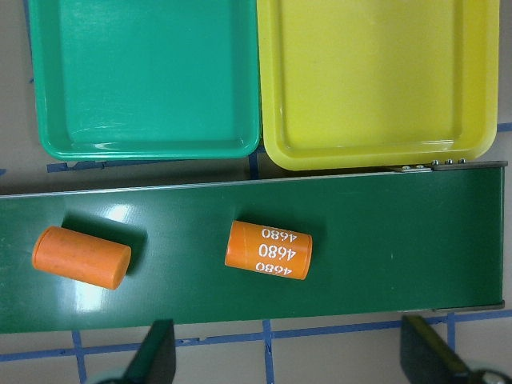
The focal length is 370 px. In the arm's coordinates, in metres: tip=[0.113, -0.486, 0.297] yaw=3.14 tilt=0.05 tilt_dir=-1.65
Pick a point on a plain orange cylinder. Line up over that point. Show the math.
Plain orange cylinder: pixel (65, 252)
Going straight down, the gripper lands at: (269, 237)
Error right in the picture ≈ -0.206 m
Error up in the picture ≈ -0.010 m
Picture right, in the arm's axes = (cos(yaw), sin(yaw)) = (cos(3.14), sin(3.14)) = (-1.000, 0.002)
Picture up, in the arm's axes = (-sin(yaw), cos(yaw)) = (-0.002, -1.000)
Move = error right × picture right + error up × picture up = -0.206 × (-1.000, 0.002) + (-0.010) × (-0.002, -1.000) = (0.206, 0.010) m
New position = tip + move = (0.113, -0.486) + (0.206, 0.010) = (0.319, -0.476) m
Length of the move = √(0.206² + 0.010²) = 0.206 m
Lined up before the move (within 0.02 m)? 0.206 ≥ 0.02, so no
